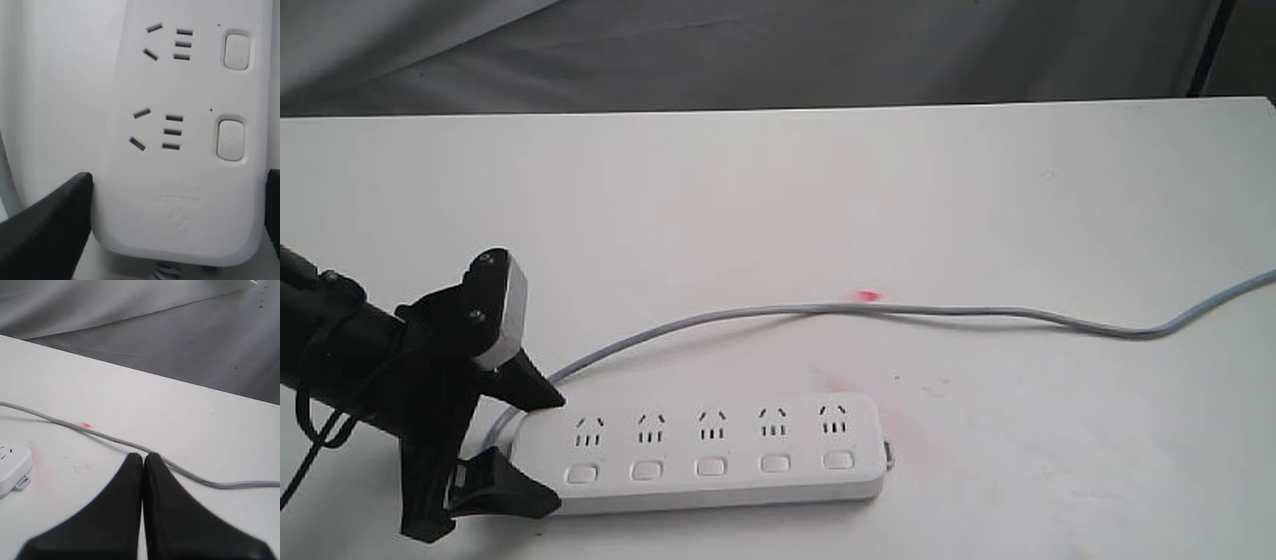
The lateral and vertical move bringing the gripper in line with the power strip at <189, 181> is 4 millimetres right and 10 millimetres up.
The power strip at <189, 181> has a depth from the camera of 116 millimetres.
